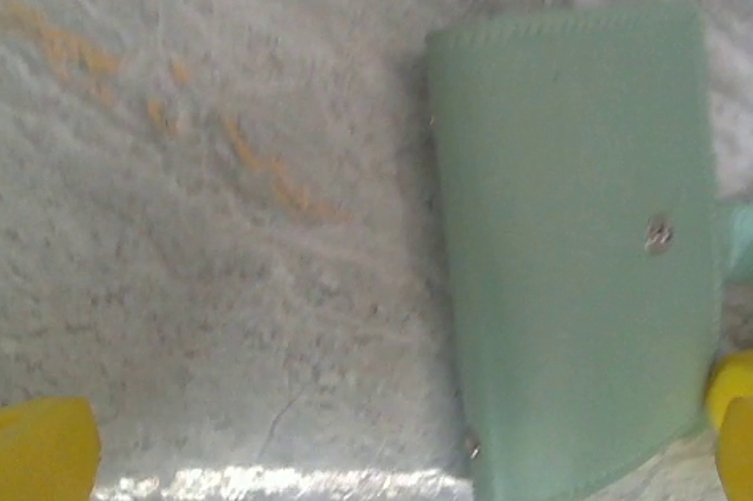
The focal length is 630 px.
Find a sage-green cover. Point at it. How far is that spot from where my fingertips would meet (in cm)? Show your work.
Where the fingertips would meet: at (406, 433), depth ≈ 9.3 cm
Sage-green cover: at (572, 113), depth ≈ 13.4 cm
Ahead = object depth − fingertip depth = 13.4 − 9.3 = 4.1 cm
Right of the fingertips ≈ 3.6 cm
Down from the fingertips ≈ -5.3 cm
Distance = √(ahead² + right² + down²) = √(4.1² + 3.6² + (-5.3)²) = 7.6 cm
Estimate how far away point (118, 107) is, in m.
0.120
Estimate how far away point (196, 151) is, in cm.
12.5
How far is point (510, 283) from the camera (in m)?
0.131
